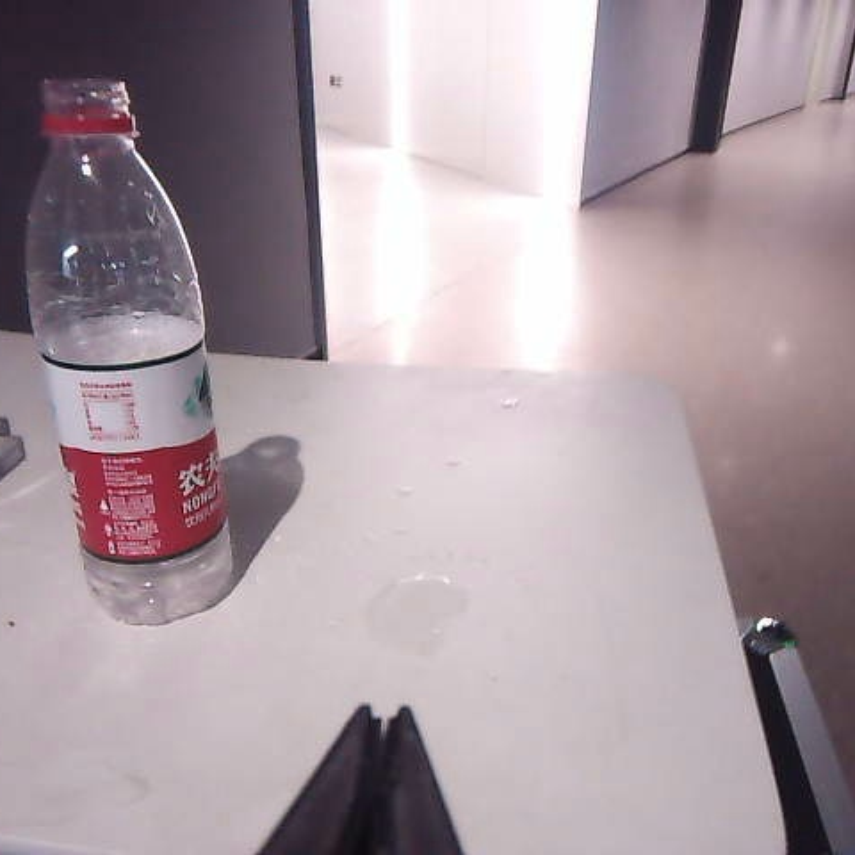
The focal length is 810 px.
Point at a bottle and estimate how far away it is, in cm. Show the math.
Location: (111, 275)
Edges: (70, 81), (177, 618)
Span in pixels = sqrt((177 - 70)^2 + (618 - 81)^2) = 548 px
Actual span: about 22.7 cm
Distance from the camera = focal length * actual span / span in pixels = 810 * 22.7 / 548 = 33.6 cm
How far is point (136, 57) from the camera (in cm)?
173.0
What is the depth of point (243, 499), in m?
0.472
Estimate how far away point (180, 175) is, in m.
1.920
